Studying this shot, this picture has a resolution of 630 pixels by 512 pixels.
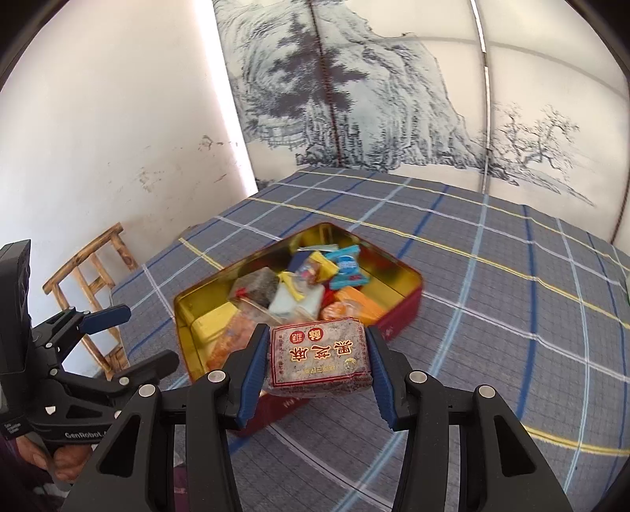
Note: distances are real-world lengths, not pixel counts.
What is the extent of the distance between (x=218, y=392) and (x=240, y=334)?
15.0 cm

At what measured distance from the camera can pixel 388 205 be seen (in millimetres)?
461

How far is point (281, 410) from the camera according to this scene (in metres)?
0.173

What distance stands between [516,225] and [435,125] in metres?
0.374

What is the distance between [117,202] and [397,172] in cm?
105.8

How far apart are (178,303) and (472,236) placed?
447 millimetres

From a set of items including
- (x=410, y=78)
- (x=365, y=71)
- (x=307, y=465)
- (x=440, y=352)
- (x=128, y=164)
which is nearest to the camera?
(x=307, y=465)

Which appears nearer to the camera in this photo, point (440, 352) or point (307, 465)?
point (307, 465)

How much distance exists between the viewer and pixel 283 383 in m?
0.092

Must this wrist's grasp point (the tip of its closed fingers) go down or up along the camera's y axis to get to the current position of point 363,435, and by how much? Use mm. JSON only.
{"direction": "down", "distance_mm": 101}

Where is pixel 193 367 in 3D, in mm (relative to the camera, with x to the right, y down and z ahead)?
(-115, 95, 193)

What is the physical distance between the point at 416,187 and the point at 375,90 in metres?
0.342

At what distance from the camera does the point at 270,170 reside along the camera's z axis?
1.015m

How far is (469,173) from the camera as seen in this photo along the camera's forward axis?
0.564m

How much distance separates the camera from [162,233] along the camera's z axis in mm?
904

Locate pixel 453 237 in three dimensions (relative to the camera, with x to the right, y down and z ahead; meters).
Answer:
(0.222, -0.047, 0.347)

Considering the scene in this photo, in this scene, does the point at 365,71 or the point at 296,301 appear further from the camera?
the point at 365,71

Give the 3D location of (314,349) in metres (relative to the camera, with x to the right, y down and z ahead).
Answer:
(-0.001, 0.036, 0.101)

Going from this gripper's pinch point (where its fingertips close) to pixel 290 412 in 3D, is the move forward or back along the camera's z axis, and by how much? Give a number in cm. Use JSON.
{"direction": "forward", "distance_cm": 5.6}

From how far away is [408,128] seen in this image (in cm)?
59.5

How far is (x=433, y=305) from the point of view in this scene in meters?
0.254

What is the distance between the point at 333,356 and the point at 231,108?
1.168 m

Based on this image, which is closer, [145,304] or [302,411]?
[302,411]

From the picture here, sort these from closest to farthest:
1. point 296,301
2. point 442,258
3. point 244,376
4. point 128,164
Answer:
point 244,376 < point 296,301 < point 442,258 < point 128,164

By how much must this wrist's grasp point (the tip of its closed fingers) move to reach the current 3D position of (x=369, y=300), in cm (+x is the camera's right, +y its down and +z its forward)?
(4.9, -0.5, 9.5)

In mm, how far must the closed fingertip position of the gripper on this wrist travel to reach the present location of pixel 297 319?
101

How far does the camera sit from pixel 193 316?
28.2 centimetres
